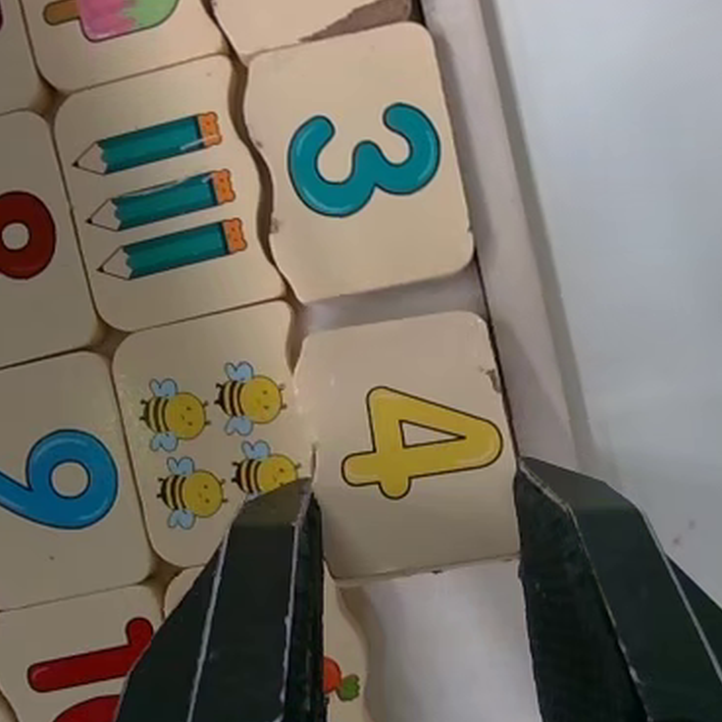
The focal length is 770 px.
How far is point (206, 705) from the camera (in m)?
0.063
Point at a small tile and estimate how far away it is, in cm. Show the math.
Location: (32, 440)
Opposite edges: (16, 368), (67, 597)
Apparent size = sqrt((67 - 16)^2 + (597 - 368)^2) = 235 px
True size ≈ 3.5 cm
Depth = focal length * true size / apparent size = 770 * 3.5 / 235 = 11.5 cm
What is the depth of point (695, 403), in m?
0.112
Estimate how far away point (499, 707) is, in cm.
11.6
